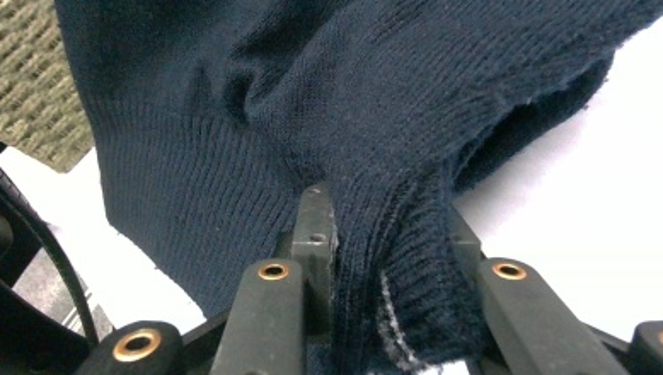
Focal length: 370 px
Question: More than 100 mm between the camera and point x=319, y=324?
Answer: No

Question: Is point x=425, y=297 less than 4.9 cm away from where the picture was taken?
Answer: No

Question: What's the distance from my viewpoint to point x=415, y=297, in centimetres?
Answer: 7.1 cm

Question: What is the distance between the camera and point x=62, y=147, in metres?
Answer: 0.340 m

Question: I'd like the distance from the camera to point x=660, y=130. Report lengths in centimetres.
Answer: 13.8 cm

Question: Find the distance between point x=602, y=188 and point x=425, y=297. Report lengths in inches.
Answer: 4.3 in

